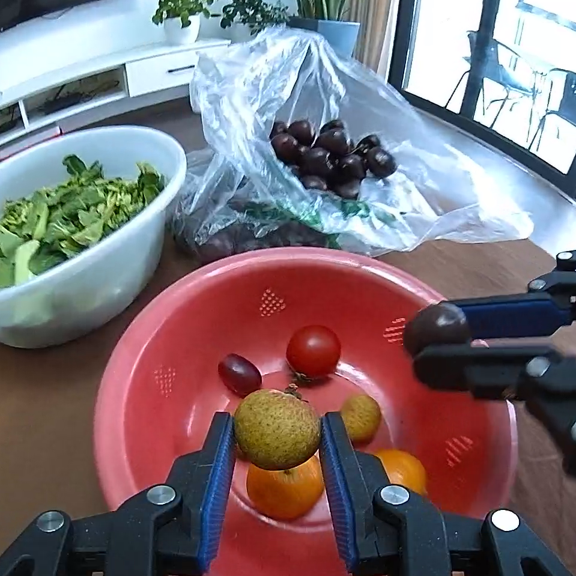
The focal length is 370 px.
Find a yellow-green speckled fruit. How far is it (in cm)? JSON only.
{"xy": [275, 429], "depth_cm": 10.8}
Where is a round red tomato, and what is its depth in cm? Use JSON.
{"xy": [312, 348], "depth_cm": 21.1}
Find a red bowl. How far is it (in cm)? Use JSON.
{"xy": [272, 572], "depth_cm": 13.1}
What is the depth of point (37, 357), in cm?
22.7
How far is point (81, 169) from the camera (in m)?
0.298
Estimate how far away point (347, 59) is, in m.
0.273
